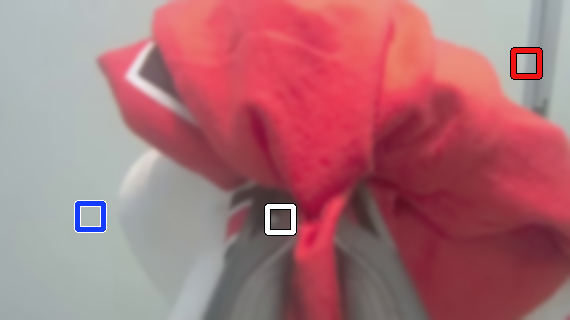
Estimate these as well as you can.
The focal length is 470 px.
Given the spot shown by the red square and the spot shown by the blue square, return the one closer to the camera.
spot shown by the blue square

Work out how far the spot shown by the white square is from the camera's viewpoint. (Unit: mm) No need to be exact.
85

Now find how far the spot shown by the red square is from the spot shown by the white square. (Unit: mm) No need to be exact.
786

